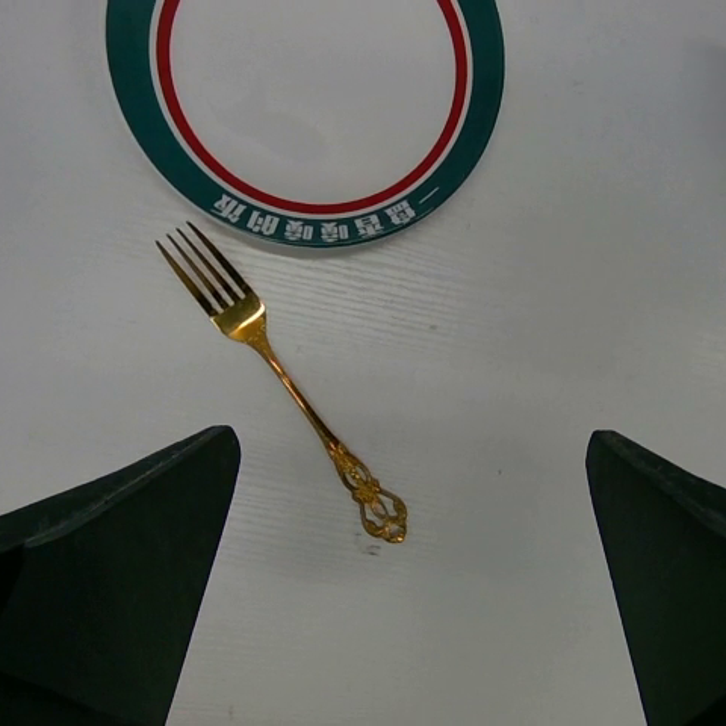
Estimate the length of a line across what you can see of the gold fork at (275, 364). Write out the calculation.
True size ~ 20.9 cm
Edges: (175, 229), (404, 537)
Size in the image = sqrt((404 - 175)**2 + (537 - 229)**2) = 384 px
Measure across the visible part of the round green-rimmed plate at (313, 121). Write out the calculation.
True size ~ 18.6 cm
Edges: (129, 124), (493, 124)
Size in the image = 493 - 129 = 364 px
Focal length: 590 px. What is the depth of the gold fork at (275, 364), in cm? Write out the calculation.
Distance = focal length * true size / size in the image = 590 * 20.9 / 384 = 32.1 cm
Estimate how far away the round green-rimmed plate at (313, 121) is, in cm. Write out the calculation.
Distance = focal length * true size / size in the image = 590 * 18.6 / 364 = 30.1 cm
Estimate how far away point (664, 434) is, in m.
0.359
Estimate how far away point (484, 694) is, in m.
0.349
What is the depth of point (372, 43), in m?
0.320
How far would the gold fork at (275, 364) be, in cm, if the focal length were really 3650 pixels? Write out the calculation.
Distance = focal length * true size / size in the image = 3650 * 20.9 / 384 = 198.7 cm
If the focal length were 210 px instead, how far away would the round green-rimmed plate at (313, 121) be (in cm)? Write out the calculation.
Distance = focal length * true size / size in the image = 210 * 18.6 / 364 = 10.7 cm
